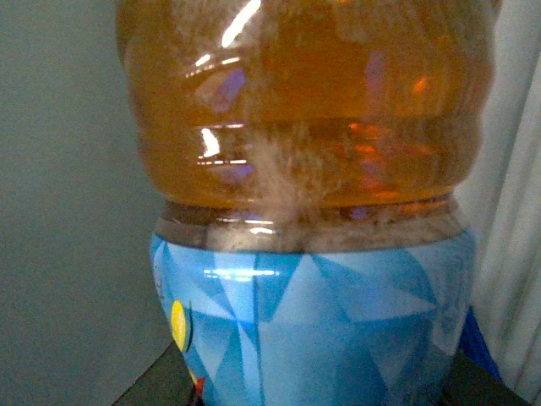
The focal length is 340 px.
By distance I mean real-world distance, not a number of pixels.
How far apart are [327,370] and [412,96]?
69 millimetres

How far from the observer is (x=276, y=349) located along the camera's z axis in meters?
0.061

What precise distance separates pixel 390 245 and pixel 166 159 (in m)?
0.071

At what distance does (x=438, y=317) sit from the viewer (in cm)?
7.1

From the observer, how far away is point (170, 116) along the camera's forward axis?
0.324ft

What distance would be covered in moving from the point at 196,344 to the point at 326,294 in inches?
1.18

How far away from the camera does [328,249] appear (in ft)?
0.250

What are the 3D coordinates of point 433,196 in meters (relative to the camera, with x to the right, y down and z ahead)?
(0.052, -0.003, 0.107)

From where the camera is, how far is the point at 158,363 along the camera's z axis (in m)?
0.072

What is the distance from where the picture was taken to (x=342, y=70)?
0.255 ft

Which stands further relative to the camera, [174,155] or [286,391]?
[174,155]

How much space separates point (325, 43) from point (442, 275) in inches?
2.33

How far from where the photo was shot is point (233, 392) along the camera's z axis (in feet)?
0.206

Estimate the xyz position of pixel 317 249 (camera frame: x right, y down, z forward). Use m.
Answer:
(0.011, 0.010, 0.077)

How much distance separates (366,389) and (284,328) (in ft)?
0.063

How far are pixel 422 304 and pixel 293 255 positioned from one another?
0.093 ft

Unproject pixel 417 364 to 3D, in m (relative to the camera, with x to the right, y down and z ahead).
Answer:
(0.029, 0.031, 0.066)

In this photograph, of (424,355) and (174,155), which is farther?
(174,155)

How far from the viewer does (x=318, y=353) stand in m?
0.061

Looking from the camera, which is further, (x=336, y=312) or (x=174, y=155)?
(x=174, y=155)

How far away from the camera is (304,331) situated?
0.061 m
